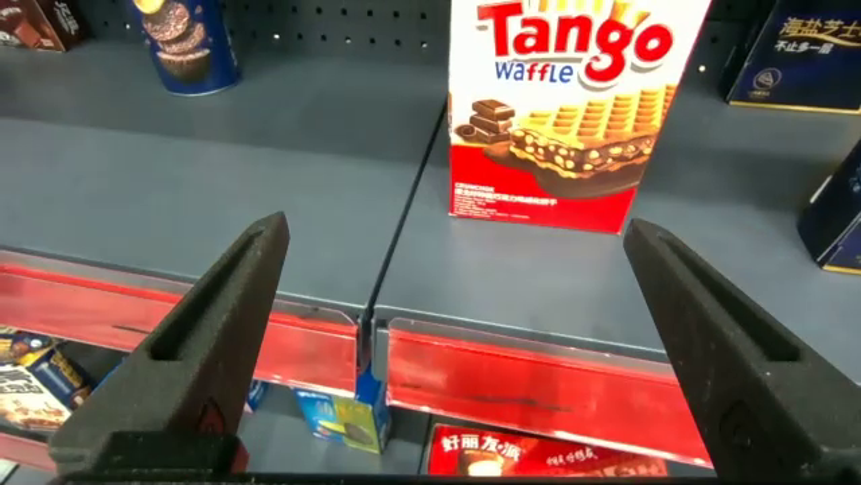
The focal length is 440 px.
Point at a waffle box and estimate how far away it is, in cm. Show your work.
Pixel: (557, 115)
Endpoints: (448, 117), (666, 117)
Size in pixels = 666 - 448 = 218 px
Real size ~ 10.1 cm
Depth = focal length * real size / size in pixels = 440 * 10.1 / 218 = 20.4 cm
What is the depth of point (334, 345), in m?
0.216
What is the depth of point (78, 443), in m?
0.061
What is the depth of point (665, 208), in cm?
26.8
